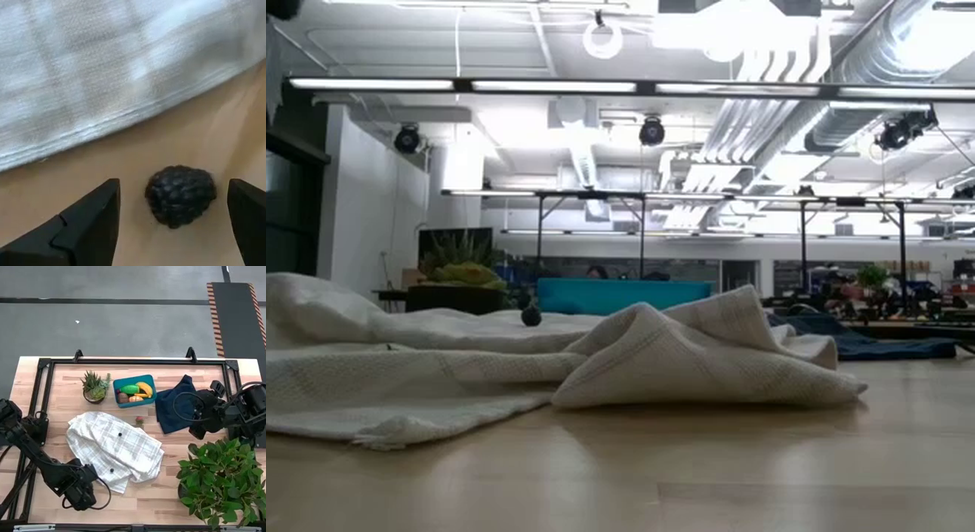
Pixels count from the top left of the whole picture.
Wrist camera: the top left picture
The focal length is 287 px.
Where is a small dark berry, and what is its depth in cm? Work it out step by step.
Pixel: (180, 194)
Endpoints: (150, 209), (212, 178)
Size in the image = √((212 − 150)² + (209 − 178)²) = 69 px
True size ≈ 2.8 cm
Distance from the camera = focal length × true size ÷ size in the image = 287 × 2.8 ÷ 69 = 11.6 cm
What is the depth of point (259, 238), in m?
0.082
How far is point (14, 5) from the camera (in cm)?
10.5
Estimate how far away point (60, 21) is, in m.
0.108
